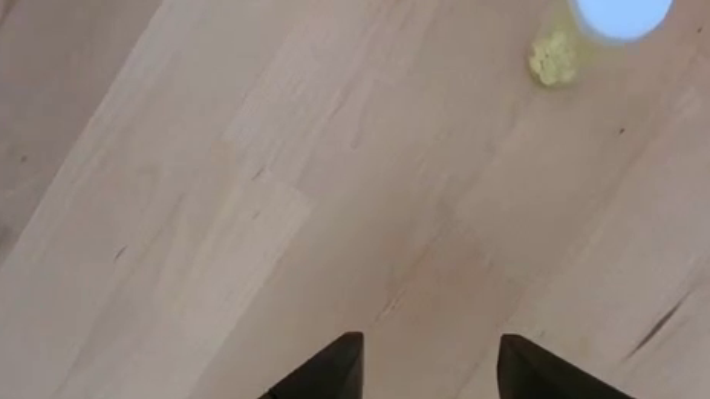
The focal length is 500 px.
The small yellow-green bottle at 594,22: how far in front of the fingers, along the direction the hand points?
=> 53 mm
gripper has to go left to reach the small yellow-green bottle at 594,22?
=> No
